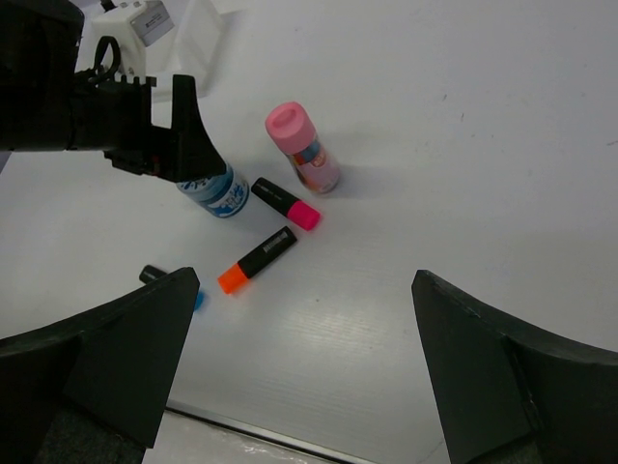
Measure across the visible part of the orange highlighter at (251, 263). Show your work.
Actual span ≈ 10.4 cm
Opposite edges: (222, 288), (291, 232)
Span in the image = √((291 − 222)² + (288 − 232)²) = 89 px
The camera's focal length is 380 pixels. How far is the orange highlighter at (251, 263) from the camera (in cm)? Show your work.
Distance = focal length × actual span / span in the image = 380 × 10.4 / 89 = 44.4 cm
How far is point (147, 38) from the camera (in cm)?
31.9
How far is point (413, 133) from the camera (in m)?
0.45
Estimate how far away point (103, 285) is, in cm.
52.5
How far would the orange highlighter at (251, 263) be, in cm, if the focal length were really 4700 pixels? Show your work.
Distance = focal length × actual span / span in the image = 4700 × 10.4 / 89 = 549.2 cm
